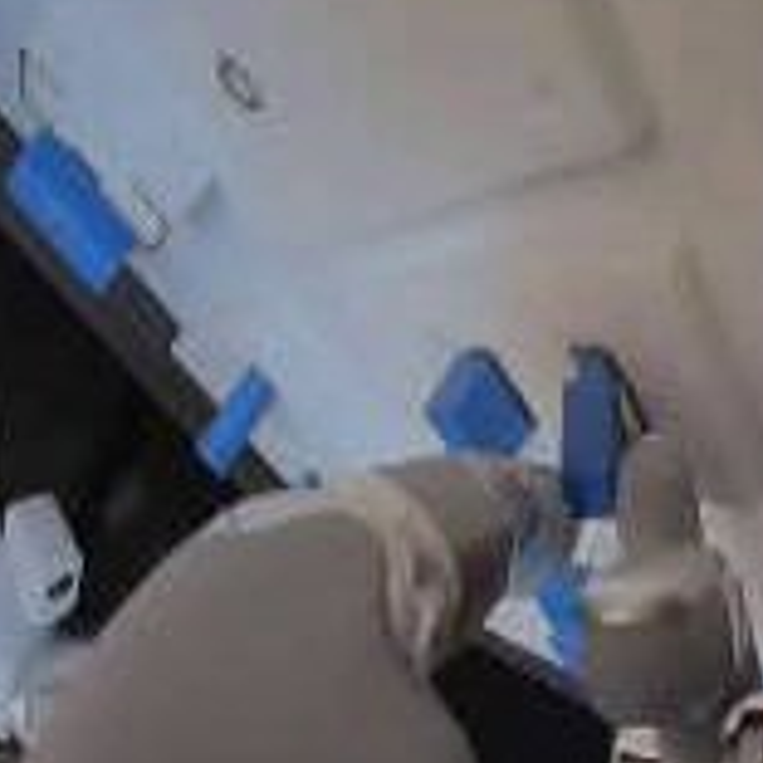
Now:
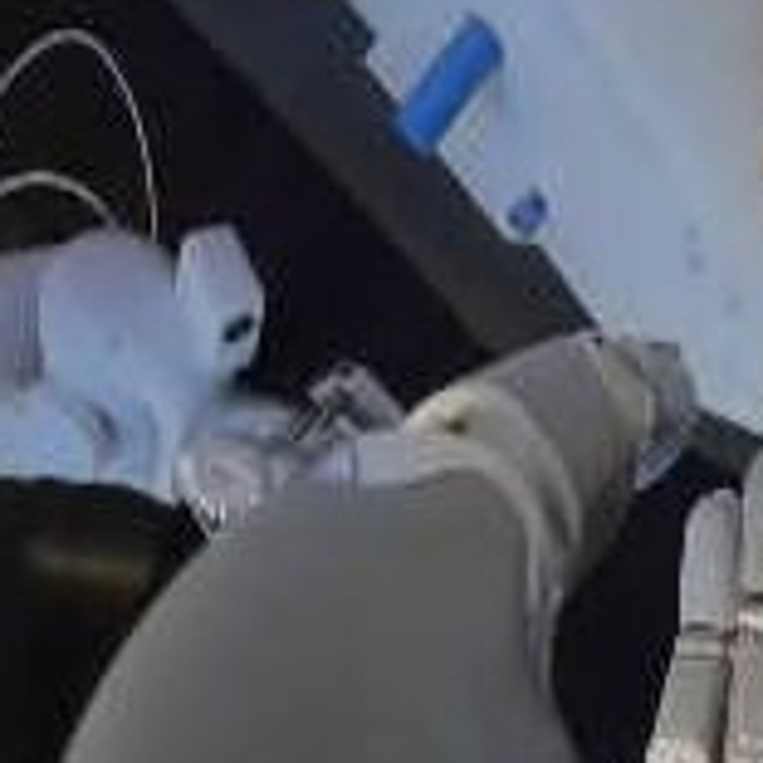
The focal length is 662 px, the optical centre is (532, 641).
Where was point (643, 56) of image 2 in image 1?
[388, 425]
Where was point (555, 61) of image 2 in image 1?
[328, 411]
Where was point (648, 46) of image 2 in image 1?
[390, 421]
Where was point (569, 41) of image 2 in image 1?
[337, 403]
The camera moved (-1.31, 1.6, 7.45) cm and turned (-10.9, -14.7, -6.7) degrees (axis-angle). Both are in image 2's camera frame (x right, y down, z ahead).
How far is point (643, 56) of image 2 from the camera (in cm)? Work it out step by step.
Match in image 1: (388, 425)
Lens distortion: too large to triangulate
Depth by eye ≈ 15.2 cm
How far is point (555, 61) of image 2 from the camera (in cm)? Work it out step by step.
Match in image 1: (328, 411)
Lens distortion: too large to triangulate
Depth by eye ≈ 18.1 cm
